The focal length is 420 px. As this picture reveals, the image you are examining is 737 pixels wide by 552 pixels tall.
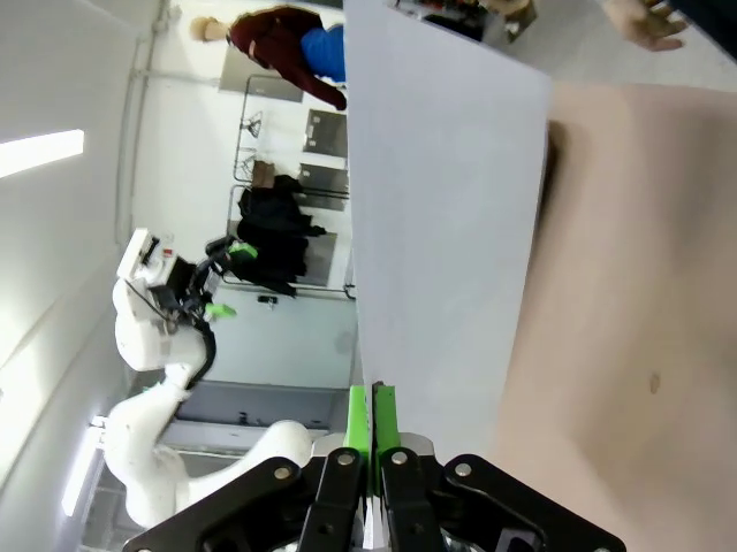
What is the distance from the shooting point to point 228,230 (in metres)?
4.011

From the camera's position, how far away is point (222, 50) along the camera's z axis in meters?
3.324

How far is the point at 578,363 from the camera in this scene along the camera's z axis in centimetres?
36.6

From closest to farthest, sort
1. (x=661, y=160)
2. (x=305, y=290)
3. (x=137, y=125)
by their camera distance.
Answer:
(x=661, y=160)
(x=137, y=125)
(x=305, y=290)

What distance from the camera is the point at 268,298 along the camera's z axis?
4.380 m

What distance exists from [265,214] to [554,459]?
377.5cm

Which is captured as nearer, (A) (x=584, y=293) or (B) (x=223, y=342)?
(A) (x=584, y=293)

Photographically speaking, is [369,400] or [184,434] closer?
[369,400]

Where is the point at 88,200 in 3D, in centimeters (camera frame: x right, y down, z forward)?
(-228.7, -70.6, 274.9)

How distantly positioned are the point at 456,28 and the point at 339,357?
365.5 cm

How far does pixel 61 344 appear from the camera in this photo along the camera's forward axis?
248.7 cm

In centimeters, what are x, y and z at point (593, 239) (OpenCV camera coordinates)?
(21.3, -4.7, 35.9)

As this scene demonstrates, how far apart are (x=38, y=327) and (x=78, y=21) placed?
2062mm

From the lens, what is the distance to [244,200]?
384.8cm

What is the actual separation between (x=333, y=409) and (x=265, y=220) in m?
2.545

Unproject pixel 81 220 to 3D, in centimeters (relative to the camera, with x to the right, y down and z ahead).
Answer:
(-229.4, -53.7, 268.5)

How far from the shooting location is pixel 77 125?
229.9cm

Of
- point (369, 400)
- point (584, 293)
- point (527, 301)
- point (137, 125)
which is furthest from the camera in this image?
point (137, 125)

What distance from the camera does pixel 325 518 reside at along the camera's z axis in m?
0.081

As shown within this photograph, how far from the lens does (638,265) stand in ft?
0.996

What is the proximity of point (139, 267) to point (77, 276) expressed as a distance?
3001mm

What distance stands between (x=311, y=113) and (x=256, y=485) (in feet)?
13.334

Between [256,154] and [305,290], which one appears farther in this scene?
[305,290]
